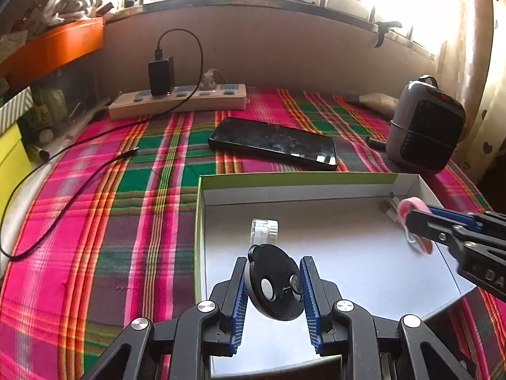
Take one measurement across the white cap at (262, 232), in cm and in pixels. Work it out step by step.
Physical size: about 1.9 cm
Edges: (251, 232), (277, 234)
Apparent size = sqrt((277 - 251)^2 + (234 - 232)^2) = 26 px
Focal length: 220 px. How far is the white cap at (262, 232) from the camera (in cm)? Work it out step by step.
Distance = focal length * physical size / apparent size = 220 * 1.9 / 26 = 16.1 cm
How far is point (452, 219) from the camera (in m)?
0.136
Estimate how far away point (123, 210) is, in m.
0.183
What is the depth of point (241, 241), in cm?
18.0
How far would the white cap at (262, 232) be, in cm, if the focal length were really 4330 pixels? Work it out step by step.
Distance = focal length * physical size / apparent size = 4330 * 1.9 / 26 = 316.4 cm
